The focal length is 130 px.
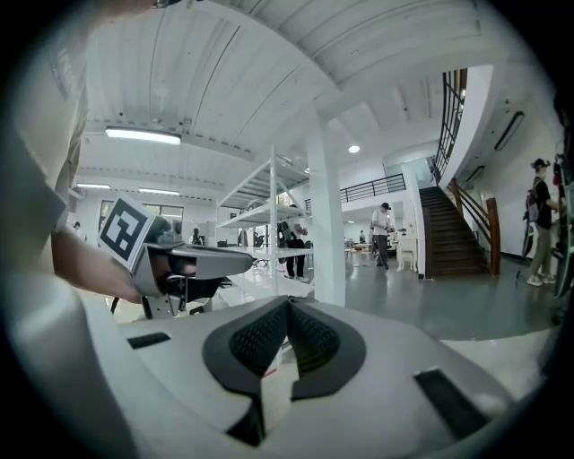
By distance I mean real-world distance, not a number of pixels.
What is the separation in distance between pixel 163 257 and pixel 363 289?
8.021 ft

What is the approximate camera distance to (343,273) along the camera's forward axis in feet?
4.070

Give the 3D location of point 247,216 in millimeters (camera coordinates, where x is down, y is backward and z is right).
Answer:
(-93, -1454, -437)

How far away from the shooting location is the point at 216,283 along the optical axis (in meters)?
0.182

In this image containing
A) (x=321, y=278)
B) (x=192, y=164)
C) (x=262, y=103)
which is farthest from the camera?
(x=192, y=164)

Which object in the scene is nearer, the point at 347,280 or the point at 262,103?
the point at 262,103

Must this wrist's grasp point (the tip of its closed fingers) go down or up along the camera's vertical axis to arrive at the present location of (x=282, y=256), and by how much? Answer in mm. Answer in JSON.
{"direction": "down", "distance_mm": 207}

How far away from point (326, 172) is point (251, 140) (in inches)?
67.90

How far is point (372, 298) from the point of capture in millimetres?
1510

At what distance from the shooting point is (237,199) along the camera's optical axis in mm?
2208

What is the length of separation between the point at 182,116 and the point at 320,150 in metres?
2.067

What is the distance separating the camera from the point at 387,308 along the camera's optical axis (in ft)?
3.899

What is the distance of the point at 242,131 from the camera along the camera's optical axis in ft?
6.358

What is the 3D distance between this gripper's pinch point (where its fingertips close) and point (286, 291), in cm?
134.9

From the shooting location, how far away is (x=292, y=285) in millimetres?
1484

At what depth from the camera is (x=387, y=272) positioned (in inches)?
98.64

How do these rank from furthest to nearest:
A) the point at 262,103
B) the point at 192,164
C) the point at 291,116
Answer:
1. the point at 192,164
2. the point at 291,116
3. the point at 262,103

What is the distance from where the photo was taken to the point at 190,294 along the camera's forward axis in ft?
0.527

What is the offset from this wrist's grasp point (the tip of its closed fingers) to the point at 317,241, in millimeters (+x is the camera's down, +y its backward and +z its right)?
(108, -1170, 291)

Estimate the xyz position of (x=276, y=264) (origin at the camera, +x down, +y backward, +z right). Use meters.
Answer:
(0.306, -1.030, -0.085)

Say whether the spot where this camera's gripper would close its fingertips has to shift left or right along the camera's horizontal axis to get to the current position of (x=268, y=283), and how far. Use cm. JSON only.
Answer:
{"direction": "left", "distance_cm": 22.3}

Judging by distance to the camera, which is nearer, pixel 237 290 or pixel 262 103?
pixel 262 103

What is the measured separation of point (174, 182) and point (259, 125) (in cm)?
301.3

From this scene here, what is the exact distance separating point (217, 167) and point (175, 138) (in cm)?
158.9

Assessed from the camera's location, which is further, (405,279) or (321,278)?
(405,279)

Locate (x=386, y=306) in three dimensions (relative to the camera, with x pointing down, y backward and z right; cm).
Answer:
(96.7, -124.8, 117.1)

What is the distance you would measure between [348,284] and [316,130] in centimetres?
244.2
